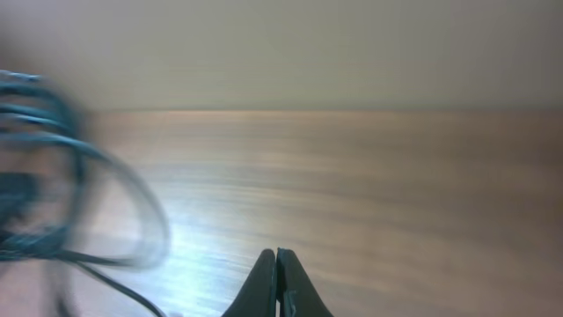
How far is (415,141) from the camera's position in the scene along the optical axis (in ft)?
1.869

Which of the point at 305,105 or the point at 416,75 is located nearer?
the point at 416,75

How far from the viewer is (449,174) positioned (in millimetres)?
506

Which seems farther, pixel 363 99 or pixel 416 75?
pixel 363 99

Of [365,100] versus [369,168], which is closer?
[369,168]

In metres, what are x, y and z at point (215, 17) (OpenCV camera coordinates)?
(-0.131, -0.290, 0.585)

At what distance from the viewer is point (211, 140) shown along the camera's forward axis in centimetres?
70.8

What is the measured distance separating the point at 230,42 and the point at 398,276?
0.551 meters

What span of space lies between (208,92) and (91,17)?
308mm

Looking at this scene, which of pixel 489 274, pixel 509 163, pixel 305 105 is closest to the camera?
pixel 489 274

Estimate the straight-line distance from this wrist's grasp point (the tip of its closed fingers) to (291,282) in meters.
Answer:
0.026

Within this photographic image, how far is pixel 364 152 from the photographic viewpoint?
579 mm

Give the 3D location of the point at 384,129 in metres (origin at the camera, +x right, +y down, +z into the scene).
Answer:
(0.227, -0.062, 0.608)

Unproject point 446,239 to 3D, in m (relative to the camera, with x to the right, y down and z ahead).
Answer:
(0.259, 0.126, 0.436)

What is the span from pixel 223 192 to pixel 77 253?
12.52 inches

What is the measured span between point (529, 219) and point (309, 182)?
1.145ft

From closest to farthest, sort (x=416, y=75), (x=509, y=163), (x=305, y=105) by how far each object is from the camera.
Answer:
(x=509, y=163), (x=416, y=75), (x=305, y=105)

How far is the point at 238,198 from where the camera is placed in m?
0.574

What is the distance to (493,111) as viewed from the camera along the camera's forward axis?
22.63 inches

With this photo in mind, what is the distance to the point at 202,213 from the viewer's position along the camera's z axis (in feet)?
1.868

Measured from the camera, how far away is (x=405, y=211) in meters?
0.480

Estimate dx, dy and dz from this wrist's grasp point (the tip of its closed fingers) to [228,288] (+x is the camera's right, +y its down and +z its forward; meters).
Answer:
(-0.081, 0.177, 0.366)

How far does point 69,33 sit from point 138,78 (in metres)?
0.187

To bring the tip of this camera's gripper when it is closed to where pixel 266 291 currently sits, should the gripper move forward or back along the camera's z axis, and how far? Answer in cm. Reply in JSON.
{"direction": "back", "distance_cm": 3.0}

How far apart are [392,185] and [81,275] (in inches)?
23.98

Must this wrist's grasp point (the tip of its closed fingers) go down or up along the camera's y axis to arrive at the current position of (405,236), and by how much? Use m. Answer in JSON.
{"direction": "down", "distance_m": 0.090}

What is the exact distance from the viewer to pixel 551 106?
21.44 inches
